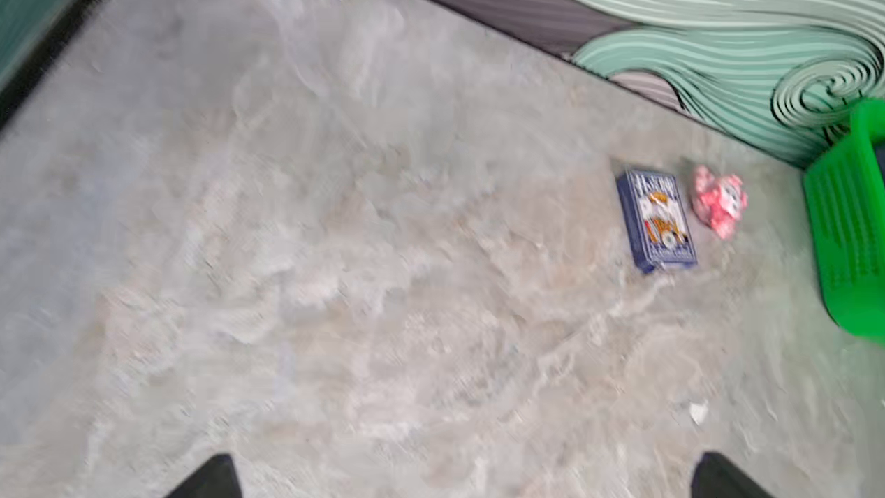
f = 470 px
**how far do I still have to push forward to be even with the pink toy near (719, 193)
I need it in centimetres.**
roughly 35.2 cm

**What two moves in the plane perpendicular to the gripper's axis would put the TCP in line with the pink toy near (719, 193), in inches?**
right: 10.1 in, down: 4.3 in

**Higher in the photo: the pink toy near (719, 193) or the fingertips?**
the pink toy near (719, 193)

